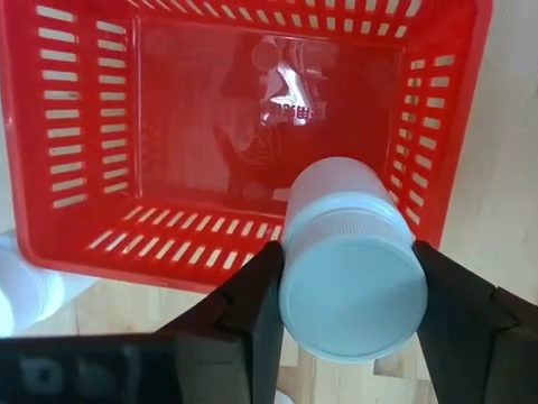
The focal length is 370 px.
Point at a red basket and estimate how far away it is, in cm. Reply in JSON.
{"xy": [181, 99], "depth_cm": 17.2}
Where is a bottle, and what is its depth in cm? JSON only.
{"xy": [16, 292], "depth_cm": 13.2}
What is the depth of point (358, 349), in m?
0.086
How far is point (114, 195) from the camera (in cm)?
17.0
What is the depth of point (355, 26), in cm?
14.7
